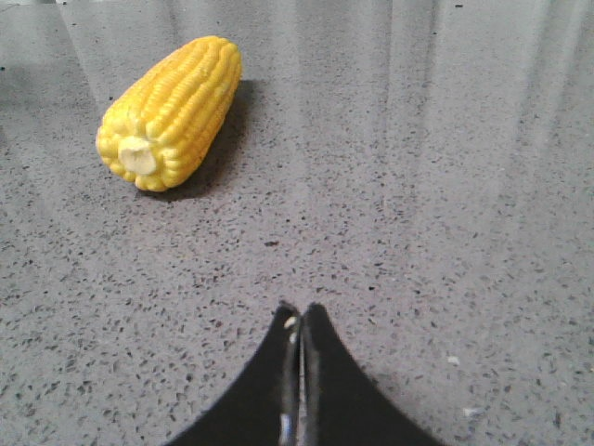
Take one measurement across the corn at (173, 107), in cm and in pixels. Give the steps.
True size ~ 4.8 cm
Endpoints: (143, 77), (210, 144)
Apparent size = sqrt((210 - 143)**2 + (144 - 77)**2) = 95 px
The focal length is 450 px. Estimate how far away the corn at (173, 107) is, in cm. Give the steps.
Distance from the camera = focal length * true size / apparent size = 450 * 4.8 / 95 = 22.7 cm
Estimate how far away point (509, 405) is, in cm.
13.9
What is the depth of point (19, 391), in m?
0.15
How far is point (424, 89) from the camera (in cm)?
32.9
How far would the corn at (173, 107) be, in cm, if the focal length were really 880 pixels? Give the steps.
Distance from the camera = focal length * true size / apparent size = 880 * 4.8 / 95 = 44.5 cm
